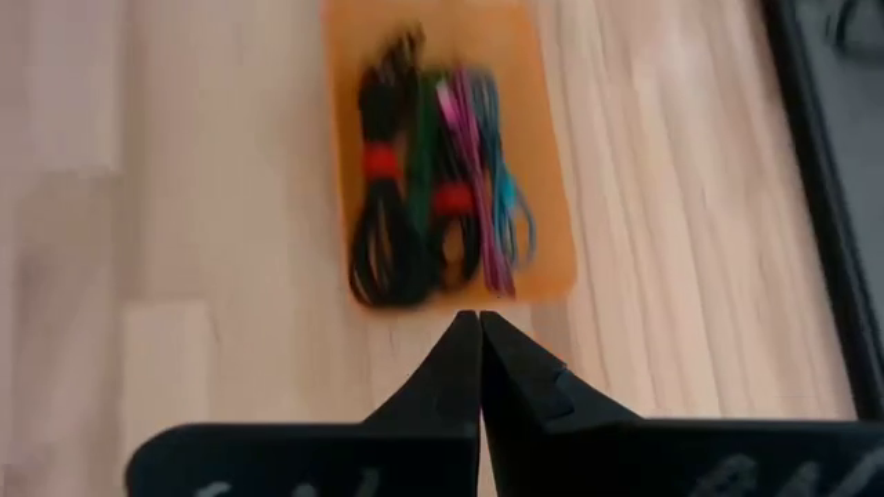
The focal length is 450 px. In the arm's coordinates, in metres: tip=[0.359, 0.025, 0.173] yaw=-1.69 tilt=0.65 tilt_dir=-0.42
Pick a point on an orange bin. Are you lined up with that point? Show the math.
Orange bin: at (479, 32)
Going straight down, the gripper lands at: (390, 352)
Error right in the image ~ 0.058 m
Error up in the image ~ 0.238 m
Image right, in the arm's axes = (cos(yaw), sin(yaw)) = (cos(-1.69), sin(-1.69)) = (-0.119, -0.993)
Image up, in the arm's axes = (-sin(yaw), cos(yaw)) = (0.993, -0.119)
Move = error right * image right + error up * image up = 0.058 * (-0.119, -0.993) + 0.238 * (0.993, -0.119) = (0.229, -0.086) m
Target = tip + move = (0.359, 0.025) + (0.229, -0.086) = (0.588, -0.061) m
Distance to move = sqrt(0.229**2 + (-0.086)**2) = 0.245 m
Lined up (within 0.02 m)? 0.245 >= 0.02, so no
